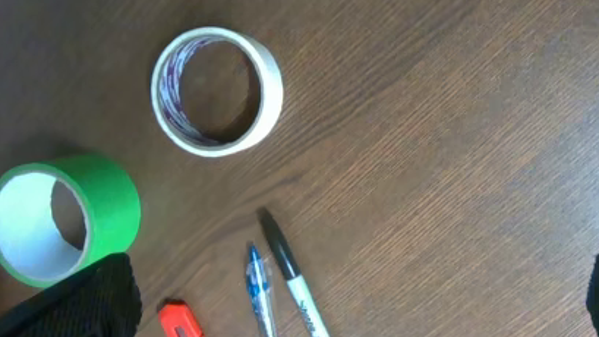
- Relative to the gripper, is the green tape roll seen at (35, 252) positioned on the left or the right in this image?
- left
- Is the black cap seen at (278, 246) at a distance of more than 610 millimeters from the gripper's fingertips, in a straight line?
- no
